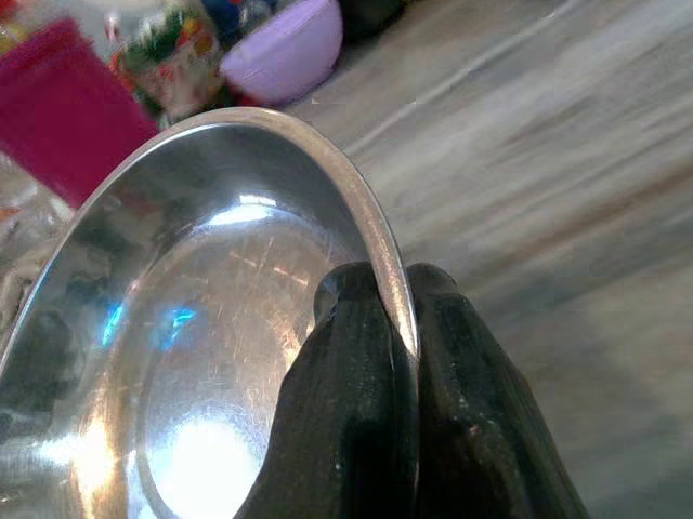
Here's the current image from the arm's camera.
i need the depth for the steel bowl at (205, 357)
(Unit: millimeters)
147 mm

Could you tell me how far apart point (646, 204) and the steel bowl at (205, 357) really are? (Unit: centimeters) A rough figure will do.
15 cm

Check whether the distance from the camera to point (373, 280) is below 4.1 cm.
no

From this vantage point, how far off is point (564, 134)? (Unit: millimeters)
189 mm

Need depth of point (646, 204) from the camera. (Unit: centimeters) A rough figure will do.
14 cm

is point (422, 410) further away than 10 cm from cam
no

